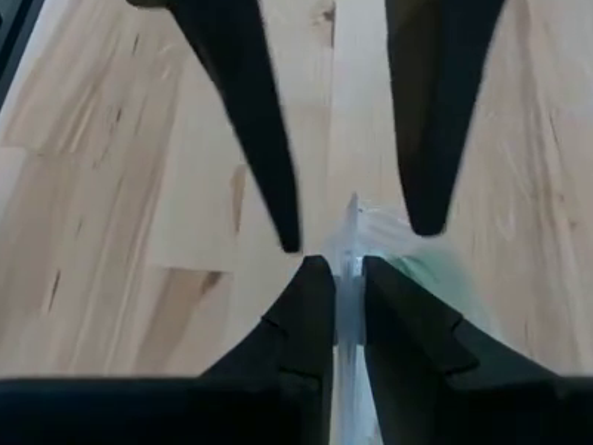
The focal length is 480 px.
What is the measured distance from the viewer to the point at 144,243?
0.786ft

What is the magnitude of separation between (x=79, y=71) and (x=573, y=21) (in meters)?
0.317

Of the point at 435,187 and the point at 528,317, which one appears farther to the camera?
the point at 528,317

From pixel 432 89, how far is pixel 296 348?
0.055 m

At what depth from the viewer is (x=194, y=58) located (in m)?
0.286

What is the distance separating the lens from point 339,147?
0.266m

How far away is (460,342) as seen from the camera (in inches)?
2.67

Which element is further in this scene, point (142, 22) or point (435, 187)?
point (142, 22)

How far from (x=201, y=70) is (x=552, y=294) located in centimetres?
22.6

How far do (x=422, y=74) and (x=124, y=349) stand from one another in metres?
0.184

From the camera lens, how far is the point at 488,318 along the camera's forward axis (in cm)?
22.9

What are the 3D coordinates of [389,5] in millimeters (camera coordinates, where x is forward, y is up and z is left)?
(110, 51, -22)

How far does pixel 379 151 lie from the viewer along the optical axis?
26.6cm

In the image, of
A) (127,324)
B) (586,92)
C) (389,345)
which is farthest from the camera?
(586,92)

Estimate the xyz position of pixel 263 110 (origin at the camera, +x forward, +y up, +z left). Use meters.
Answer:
(0.087, 0.020, 0.006)

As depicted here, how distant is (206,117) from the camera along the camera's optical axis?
27.0 cm

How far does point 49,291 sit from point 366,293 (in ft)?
0.612

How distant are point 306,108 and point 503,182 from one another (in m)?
0.117

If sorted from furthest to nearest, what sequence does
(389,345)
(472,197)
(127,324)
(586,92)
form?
(586,92), (472,197), (127,324), (389,345)

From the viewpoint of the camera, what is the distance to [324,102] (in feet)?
0.910

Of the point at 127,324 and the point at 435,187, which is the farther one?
the point at 127,324

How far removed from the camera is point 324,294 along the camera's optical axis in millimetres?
85

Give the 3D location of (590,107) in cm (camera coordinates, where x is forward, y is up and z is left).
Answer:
(28.5, 7.0, -17.8)
